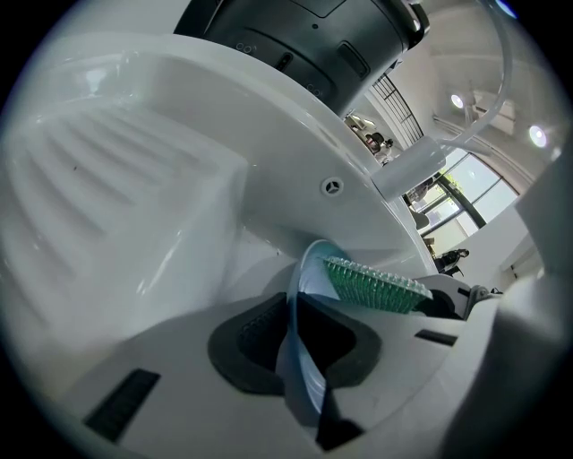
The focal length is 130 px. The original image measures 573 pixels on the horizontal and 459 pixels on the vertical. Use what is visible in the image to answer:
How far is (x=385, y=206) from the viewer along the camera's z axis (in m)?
0.179

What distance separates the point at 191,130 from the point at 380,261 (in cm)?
38.9

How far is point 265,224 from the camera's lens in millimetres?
182

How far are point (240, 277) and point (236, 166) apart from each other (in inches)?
4.72

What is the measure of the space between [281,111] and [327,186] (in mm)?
94

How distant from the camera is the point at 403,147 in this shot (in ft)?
12.410

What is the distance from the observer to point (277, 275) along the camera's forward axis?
0.183 metres

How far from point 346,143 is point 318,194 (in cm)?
11.2

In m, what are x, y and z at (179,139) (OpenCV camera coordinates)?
(-0.085, -0.069, 0.076)

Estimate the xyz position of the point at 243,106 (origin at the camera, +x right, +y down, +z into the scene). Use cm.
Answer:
(-4.1, -11.0, 9.3)

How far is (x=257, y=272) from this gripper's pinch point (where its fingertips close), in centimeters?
7.4

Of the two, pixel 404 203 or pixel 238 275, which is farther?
pixel 404 203

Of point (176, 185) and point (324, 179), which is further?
point (324, 179)

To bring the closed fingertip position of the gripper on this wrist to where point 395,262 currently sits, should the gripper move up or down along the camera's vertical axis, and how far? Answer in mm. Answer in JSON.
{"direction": "down", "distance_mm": 28}

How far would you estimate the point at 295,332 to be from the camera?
0.091 m

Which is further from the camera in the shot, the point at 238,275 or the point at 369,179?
the point at 369,179

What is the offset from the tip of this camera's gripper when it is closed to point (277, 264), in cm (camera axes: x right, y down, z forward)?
(-2.6, -0.2, 8.0)

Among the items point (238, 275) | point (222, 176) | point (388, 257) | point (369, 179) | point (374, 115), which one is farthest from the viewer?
point (374, 115)

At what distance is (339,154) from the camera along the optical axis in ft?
0.440

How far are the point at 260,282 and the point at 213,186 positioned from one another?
0.418 feet

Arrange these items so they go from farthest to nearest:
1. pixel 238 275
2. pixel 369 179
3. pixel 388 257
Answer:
pixel 388 257 > pixel 369 179 > pixel 238 275

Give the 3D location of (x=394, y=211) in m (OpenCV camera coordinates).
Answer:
(0.184, -0.030, 0.201)

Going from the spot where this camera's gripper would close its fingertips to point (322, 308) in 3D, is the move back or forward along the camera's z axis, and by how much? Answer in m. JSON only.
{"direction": "back", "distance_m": 0.032}

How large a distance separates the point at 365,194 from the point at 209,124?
0.647 ft

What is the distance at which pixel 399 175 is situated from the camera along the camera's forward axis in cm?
15.7

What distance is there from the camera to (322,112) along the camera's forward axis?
15.9 cm

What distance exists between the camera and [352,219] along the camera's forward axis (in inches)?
7.51
